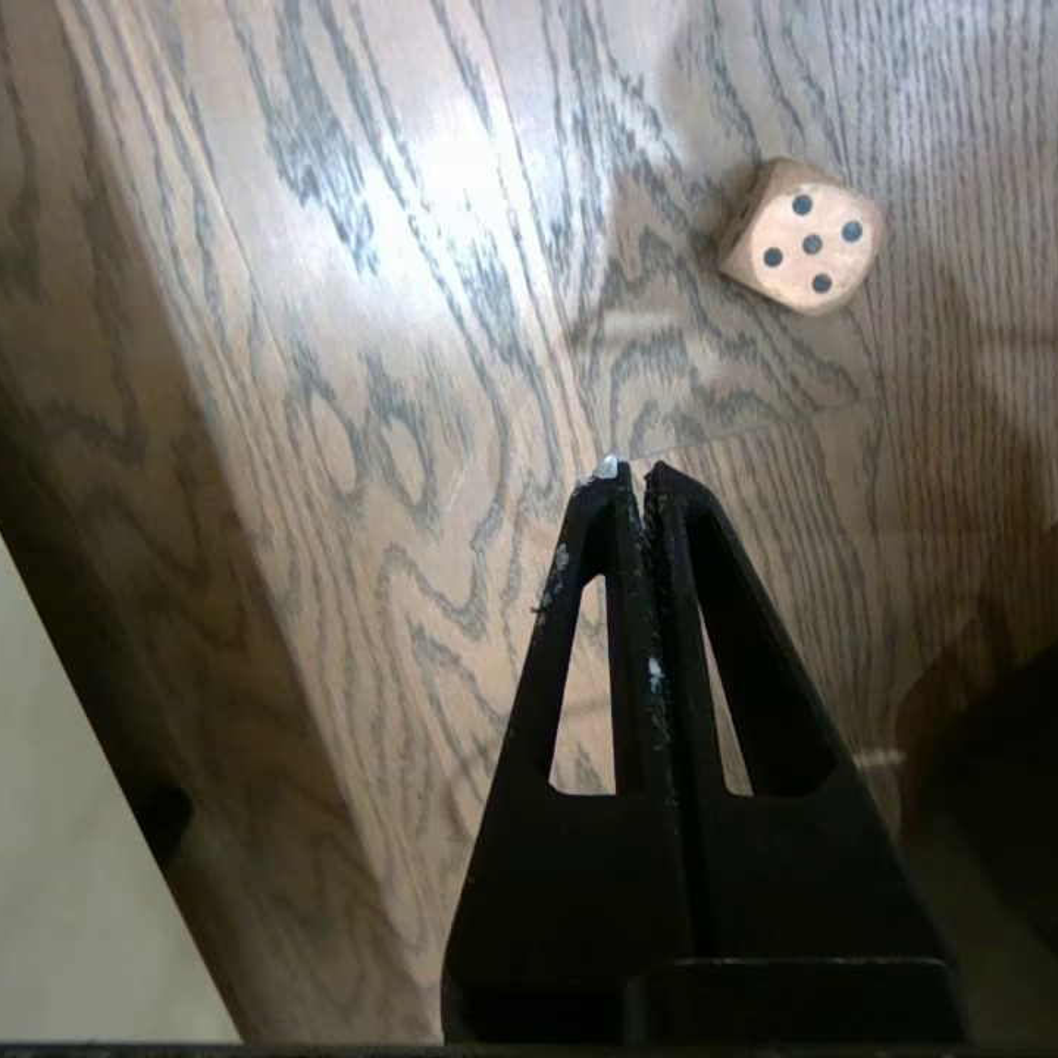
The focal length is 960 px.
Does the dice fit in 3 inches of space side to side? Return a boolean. True
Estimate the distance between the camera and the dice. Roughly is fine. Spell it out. Fourteen inches
